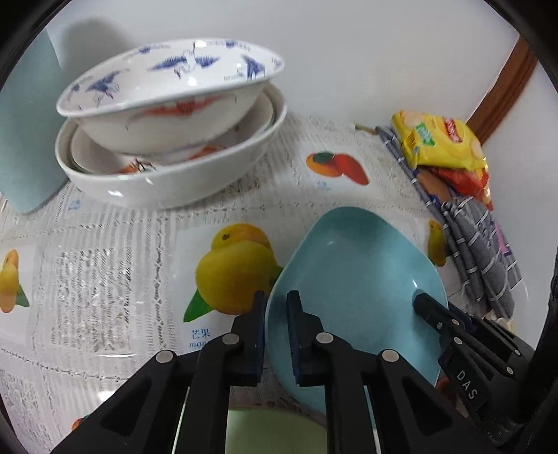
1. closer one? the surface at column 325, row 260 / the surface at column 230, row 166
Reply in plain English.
Looking at the surface at column 325, row 260 and the surface at column 230, row 166, what sits nearer the lens is the surface at column 230, row 166.
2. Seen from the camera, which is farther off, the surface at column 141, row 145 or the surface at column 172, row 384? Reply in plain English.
Of the two, the surface at column 141, row 145 and the surface at column 172, row 384, the farther is the surface at column 141, row 145.
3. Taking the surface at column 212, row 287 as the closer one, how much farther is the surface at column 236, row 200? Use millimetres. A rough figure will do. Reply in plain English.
Along the optical axis, the surface at column 236, row 200 is offset behind the surface at column 212, row 287 by 39mm.
